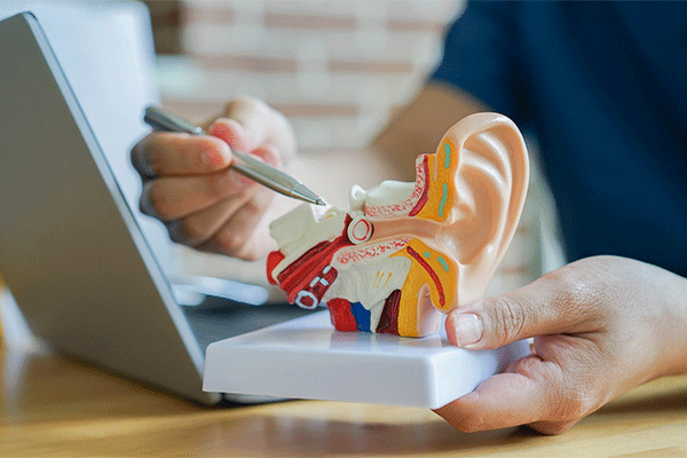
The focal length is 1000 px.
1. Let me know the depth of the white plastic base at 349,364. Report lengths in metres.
Around 0.473 metres.
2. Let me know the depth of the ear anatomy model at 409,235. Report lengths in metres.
Around 0.521 metres.
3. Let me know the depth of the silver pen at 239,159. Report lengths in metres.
Around 0.616 metres.
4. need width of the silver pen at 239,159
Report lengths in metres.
Around 0.010 metres.
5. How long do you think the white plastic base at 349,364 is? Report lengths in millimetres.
Around 154 millimetres.
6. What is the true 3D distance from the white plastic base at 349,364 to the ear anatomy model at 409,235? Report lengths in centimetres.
Around 8.4 centimetres.
